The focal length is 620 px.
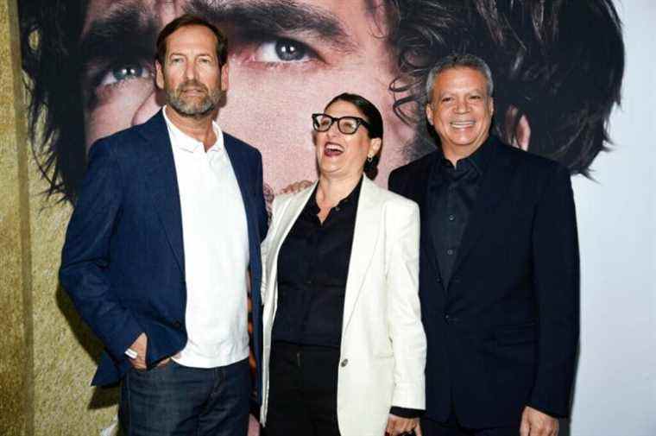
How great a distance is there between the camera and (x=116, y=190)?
2.21 metres

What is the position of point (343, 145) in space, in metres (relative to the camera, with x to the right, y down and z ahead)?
(0.06, -0.28, 2.39)

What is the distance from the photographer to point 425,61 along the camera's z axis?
326 centimetres

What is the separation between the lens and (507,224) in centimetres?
227

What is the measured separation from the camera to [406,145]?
3.29 meters

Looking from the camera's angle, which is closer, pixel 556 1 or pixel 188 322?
pixel 188 322

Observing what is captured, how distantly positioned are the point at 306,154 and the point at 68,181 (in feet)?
4.28

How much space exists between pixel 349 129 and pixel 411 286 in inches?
25.7

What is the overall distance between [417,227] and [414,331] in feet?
1.23

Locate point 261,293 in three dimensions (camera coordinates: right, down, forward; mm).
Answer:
(-275, 308, 2557)

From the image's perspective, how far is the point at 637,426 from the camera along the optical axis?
329 cm

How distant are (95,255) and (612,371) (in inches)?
104

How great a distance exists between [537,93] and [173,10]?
6.46 feet

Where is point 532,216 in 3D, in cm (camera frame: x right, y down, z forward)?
(74, -1, 226)

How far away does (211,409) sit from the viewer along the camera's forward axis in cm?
238

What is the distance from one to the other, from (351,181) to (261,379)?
855 millimetres

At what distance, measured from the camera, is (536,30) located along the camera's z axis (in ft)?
10.7

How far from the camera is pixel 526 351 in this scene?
228cm

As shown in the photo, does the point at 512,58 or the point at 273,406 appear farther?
the point at 512,58

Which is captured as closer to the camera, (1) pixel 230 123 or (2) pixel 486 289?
(2) pixel 486 289

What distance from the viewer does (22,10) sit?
333cm
